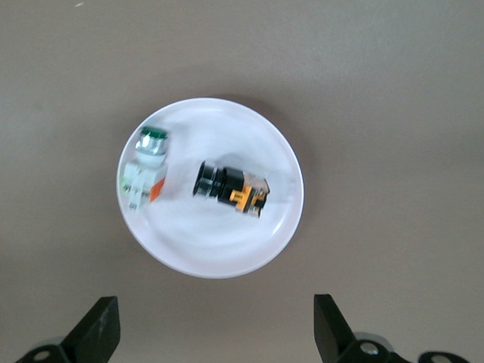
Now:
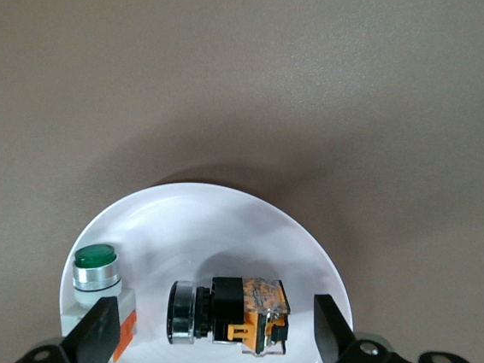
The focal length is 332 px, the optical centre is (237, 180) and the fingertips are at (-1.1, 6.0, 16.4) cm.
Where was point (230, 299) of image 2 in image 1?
[237, 177]
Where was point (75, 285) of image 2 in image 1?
[137, 148]
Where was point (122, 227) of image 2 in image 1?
[173, 120]
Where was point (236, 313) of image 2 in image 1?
[238, 185]
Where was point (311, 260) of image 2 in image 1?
[288, 171]
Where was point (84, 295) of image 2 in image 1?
[143, 156]
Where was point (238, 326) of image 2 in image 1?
[237, 193]
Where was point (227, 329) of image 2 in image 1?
[231, 193]
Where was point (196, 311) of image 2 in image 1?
[215, 180]
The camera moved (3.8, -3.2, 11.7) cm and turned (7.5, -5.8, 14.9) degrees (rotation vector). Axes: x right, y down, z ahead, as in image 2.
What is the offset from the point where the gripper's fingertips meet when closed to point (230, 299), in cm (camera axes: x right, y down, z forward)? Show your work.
Same point in image 1: (237, 177)
Lens distortion: small
Without the rotation = (237, 177) rotated by (-7.5, 5.8, -14.9) degrees = (275, 216)
Shift in y = 216 - 299 = -83 px
Pixels from centre = 216 - 180 = 36 px
Depth = (focal length * move down - pixels from centre * move ahead) / shift = (332 * (-3.2) - 36 * 11.7) / (-83) = (-1062.4 - 421.2) / (-83) = -1483.6 / (-83) = 17.9 cm
Right of the camera = (x - centre x) * depth / focal length = (230 - 237) * 17.9 / 332 = -0.4 cm
Down from the camera = (y - centre y) * depth / focal length = (299 - 180) * 17.9 / 332 = 6.4 cm
Offset = (right, down, depth) - fingertips = (-0.4, 6.4, 17.9) - (-1.1, 6.0, 16.4) = (0.7, 0.4, 1.5) cm
If I closed now, would that point be between the fingertips? maybe
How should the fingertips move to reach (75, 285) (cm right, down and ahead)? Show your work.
Same point in image 1: (137, 148)
Lens distortion: small
Without the rotation = (137, 148) rotated by (-7.5, 5.8, -14.9) degrees = (173, 213)
Shift in x = 173 - 75 = 98 px
Pixels from centre = 173 - 237 = -64 px
Depth = (focal length * move right - pixels from centre * move ahead) / shift = (332 * 3.8 - (-64) * 11.7) / 98 = (1261.6 - (-748.8)) / 98 = 2010.4 / 98 = 20.5 cm
Right of the camera ≈ -10.1 cm
Down from the camera ≈ 6.6 cm
Offset = (right, down, depth) - fingertips = (-10.1, 6.6, 20.5) - (-1.1, 6.0, 16.4) = (-9.0, 0.6, 4.1) cm
If I closed now, would that point be between the fingertips? no
